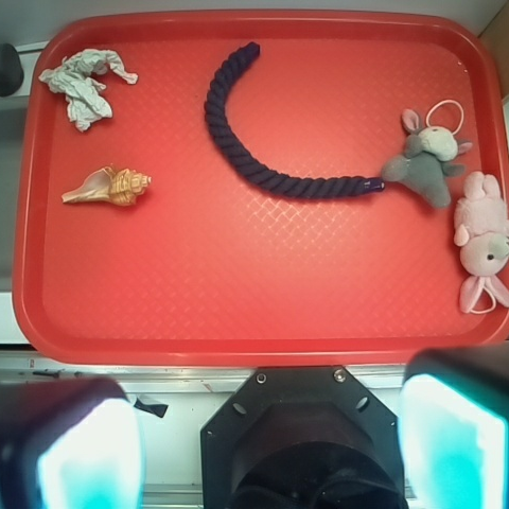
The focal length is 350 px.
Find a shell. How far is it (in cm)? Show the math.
Position in the image: (109, 188)
Edges: (105, 202), (107, 167)
Size in pixels = sqrt((107 - 105)**2 + (202 - 167)**2) = 35 px
Physical size ~ 2.8 cm
Distance from the camera = focal length * physical size / size in pixels = 350 * 2.8 / 35 = 28.0 cm
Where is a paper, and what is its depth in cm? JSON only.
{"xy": [85, 84], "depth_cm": 28.4}
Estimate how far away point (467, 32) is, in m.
0.29
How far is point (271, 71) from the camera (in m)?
0.30
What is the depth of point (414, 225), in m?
0.29
